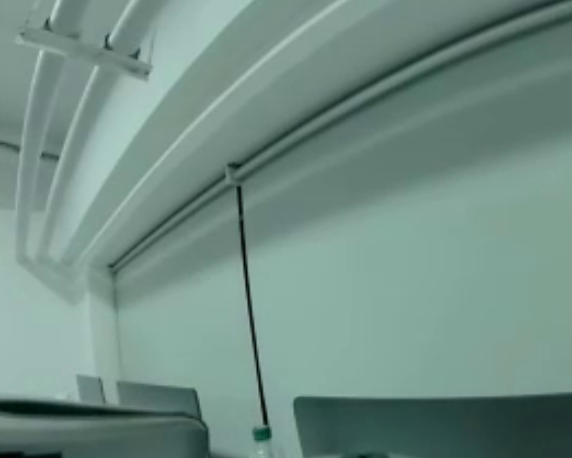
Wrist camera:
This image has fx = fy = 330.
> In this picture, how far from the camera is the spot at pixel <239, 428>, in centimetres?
approximately 117.3 centimetres
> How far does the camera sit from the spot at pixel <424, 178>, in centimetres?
approximately 75.8 centimetres
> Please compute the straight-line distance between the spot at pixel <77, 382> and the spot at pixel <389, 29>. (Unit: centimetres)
approximately 254.1 centimetres
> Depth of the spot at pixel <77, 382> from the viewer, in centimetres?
approximately 200.7 centimetres
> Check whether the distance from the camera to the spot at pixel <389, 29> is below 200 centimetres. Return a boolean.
true
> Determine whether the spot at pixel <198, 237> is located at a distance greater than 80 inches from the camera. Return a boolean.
false
